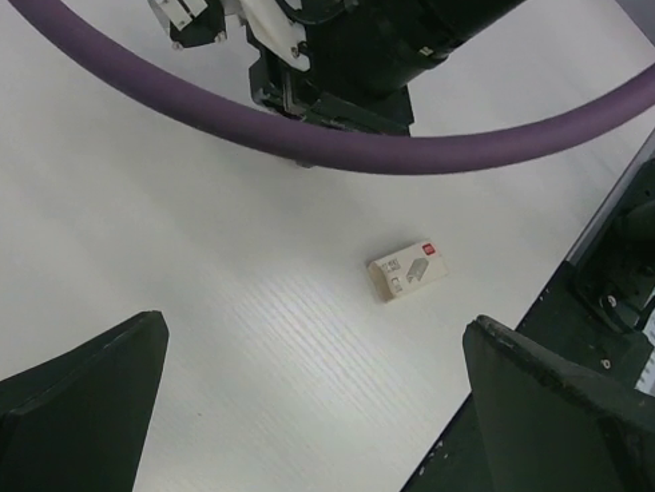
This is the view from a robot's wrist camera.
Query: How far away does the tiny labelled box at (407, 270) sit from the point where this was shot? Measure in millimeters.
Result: I'd say 376 mm.
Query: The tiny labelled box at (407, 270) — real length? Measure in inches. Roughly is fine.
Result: I'd say 2 in.
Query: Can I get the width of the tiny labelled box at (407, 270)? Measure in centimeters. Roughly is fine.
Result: 3 cm
